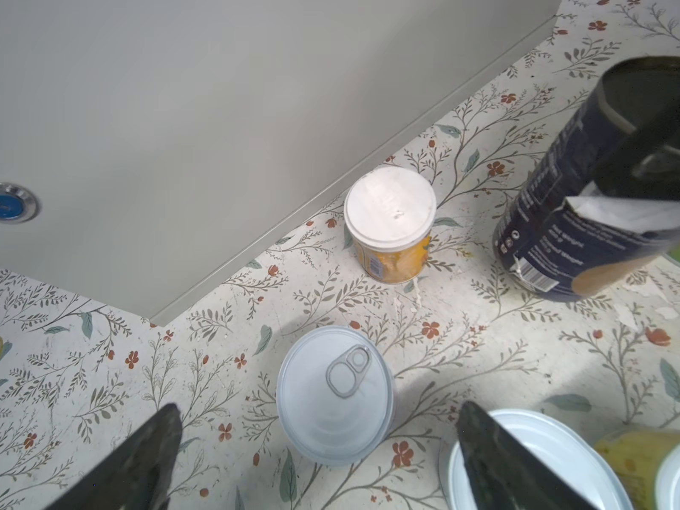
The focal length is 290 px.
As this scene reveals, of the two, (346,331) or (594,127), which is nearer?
(594,127)

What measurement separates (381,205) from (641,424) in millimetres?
208

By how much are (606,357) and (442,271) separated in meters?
0.117

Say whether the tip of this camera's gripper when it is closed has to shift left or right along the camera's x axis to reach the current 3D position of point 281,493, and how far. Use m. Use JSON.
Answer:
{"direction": "left", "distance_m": 0.036}

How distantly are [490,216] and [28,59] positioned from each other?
1.055 feet

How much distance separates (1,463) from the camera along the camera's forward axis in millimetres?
268

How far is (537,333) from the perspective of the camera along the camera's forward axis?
0.743ft

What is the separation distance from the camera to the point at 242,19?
16.0 cm

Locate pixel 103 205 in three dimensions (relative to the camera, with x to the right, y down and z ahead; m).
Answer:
(-0.160, -0.031, 0.180)

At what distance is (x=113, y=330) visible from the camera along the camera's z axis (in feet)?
1.006

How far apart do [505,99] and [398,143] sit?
12.3 centimetres

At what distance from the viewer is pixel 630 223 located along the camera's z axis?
13.9cm

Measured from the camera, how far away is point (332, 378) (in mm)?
184

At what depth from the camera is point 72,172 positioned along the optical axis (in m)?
0.158

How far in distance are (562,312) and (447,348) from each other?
8.7 centimetres

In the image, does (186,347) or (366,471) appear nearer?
(366,471)

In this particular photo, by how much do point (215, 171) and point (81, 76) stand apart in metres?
0.089

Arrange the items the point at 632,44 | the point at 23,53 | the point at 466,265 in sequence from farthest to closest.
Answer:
the point at 632,44 > the point at 466,265 > the point at 23,53

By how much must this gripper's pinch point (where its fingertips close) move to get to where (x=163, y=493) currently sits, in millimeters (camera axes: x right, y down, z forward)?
(-44, 15, -13)

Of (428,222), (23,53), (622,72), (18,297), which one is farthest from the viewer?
(18,297)

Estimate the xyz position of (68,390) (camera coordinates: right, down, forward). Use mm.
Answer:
(-295, 138, 288)

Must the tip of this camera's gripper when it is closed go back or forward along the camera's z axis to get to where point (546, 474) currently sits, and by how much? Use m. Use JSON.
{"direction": "back", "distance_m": 0.025}

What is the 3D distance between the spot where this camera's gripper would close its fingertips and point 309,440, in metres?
0.095

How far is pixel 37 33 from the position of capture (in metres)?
0.118

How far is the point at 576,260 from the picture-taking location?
0.167 m

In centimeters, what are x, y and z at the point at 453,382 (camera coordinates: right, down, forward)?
(8.4, 9.0, 22.4)
